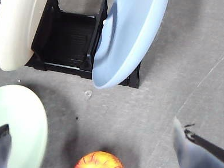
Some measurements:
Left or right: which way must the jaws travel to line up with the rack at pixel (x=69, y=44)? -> Going by the photo, left.
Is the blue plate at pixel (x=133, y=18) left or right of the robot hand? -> I'd say right.
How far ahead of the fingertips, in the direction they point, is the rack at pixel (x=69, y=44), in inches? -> 13.4 inches more.
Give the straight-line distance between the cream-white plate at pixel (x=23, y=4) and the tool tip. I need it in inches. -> It's 8.6 inches.
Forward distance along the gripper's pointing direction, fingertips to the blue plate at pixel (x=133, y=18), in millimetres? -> About 270 millimetres, forward only.
